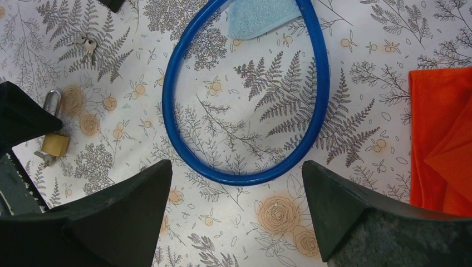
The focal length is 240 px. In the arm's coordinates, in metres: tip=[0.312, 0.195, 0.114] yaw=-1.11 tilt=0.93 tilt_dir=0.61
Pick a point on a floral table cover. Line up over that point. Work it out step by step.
Floral table cover: at (246, 92)
Spot straight below the gripper: (258, 157)
Offset right in the image ≈ -0.012 m
Offset up in the image ≈ 0.070 m
Image right, in the arm's axes = (cos(yaw), sin(yaw)) = (cos(-1.11), sin(-1.11)) = (0.445, -0.896)
Image up, in the arm's axes = (-sin(yaw), cos(yaw)) = (0.896, 0.445)
Move = offset right × image right + offset up × image up = -0.012 × (0.445, -0.896) + 0.070 × (0.896, 0.445) = (0.057, 0.042) m
Target = tip + move = (0.312, 0.195) + (0.057, 0.042) = (0.369, 0.237) m
Length of the move = √(0.057² + 0.042²) = 0.071 m
Lined up already (within 0.02 m)? 0.071 ≥ 0.02, so no
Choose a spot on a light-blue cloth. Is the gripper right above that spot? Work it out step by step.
Light-blue cloth: at (256, 16)
Spot straight below the gripper: (258, 157)
Offset right in the image ≈ 0.001 m
Offset up in the image ≈ 0.142 m
Image right, in the arm's axes = (cos(yaw), sin(yaw)) = (cos(-1.11), sin(-1.11)) = (0.445, -0.896)
Image up, in the arm's axes = (-sin(yaw), cos(yaw)) = (0.896, 0.445)
Move = offset right × image right + offset up × image up = 0.001 × (0.445, -0.896) + 0.142 × (0.896, 0.445) = (0.128, 0.062) m
Target = tip + move = (0.312, 0.195) + (0.128, 0.062) = (0.440, 0.257) m
Length of the move = √(0.128² + 0.062²) = 0.142 m
Lined up (within 0.02 m)? 0.142 ≥ 0.02, so no
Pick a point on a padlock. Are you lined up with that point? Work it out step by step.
Padlock: at (54, 143)
Spot straight below the gripper: (258, 157)
Offset right in the image ≈ -0.253 m
Offset up in the image ≈ 0.016 m
Image right, in the arm's axes = (cos(yaw), sin(yaw)) = (cos(-1.11), sin(-1.11)) = (0.445, -0.896)
Image up, in the arm's axes = (-sin(yaw), cos(yaw)) = (0.896, 0.445)
Move = offset right × image right + offset up × image up = -0.253 × (0.445, -0.896) + 0.016 × (0.896, 0.445) = (-0.098, 0.234) m
Target = tip + move = (0.312, 0.195) + (-0.098, 0.234) = (0.214, 0.429) m
Length of the move = √((-0.098)² + 0.234²) = 0.254 m
Lined up (within 0.02 m)? 0.254 ≥ 0.02, so no
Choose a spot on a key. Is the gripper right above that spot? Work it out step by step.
Key: at (80, 38)
Spot straight below the gripper: (258, 157)
Offset right in the image ≈ -0.222 m
Offset up in the image ≈ 0.148 m
Image right, in the arm's axes = (cos(yaw), sin(yaw)) = (cos(-1.11), sin(-1.11)) = (0.445, -0.896)
Image up, in the arm's axes = (-sin(yaw), cos(yaw)) = (0.896, 0.445)
Move = offset right × image right + offset up × image up = -0.222 × (0.445, -0.896) + 0.148 × (0.896, 0.445) = (0.034, 0.265) m
Target = tip + move = (0.312, 0.195) + (0.034, 0.265) = (0.346, 0.460) m
Length of the move = √(0.034² + 0.265²) = 0.267 m
Lined up (within 0.02 m)? 0.267 ≥ 0.02, so no
